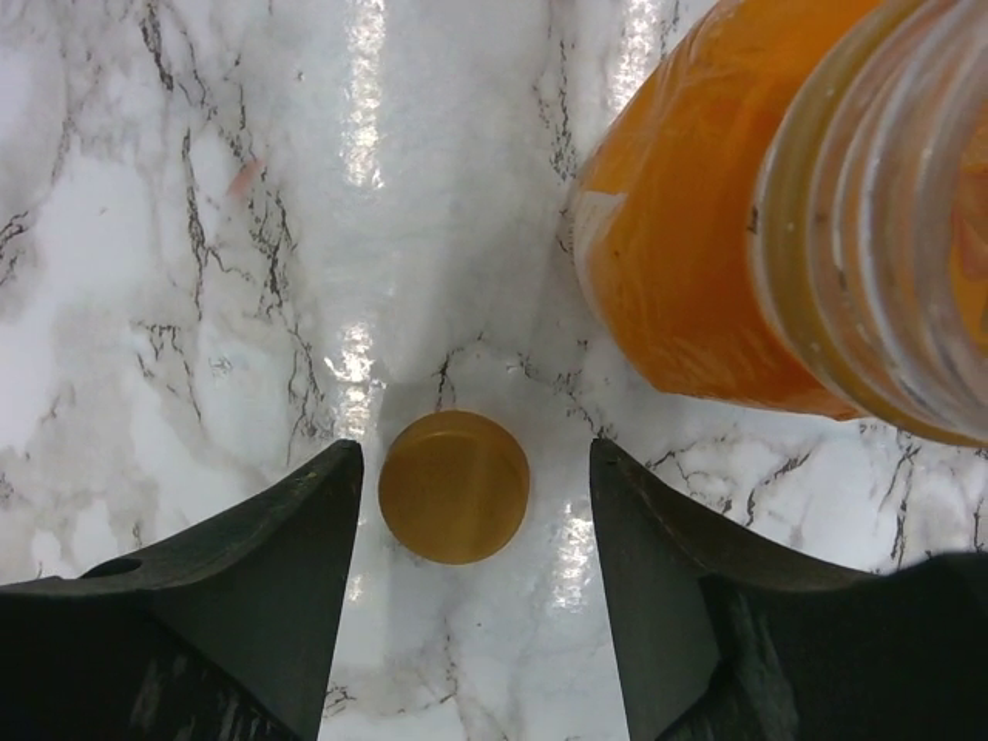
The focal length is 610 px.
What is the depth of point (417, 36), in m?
0.143
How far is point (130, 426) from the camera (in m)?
0.171
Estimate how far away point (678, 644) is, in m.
0.075
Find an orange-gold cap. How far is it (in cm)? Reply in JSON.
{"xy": [454, 474], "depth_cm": 15.0}
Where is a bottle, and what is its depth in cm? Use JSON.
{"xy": [780, 204], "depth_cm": 5.2}
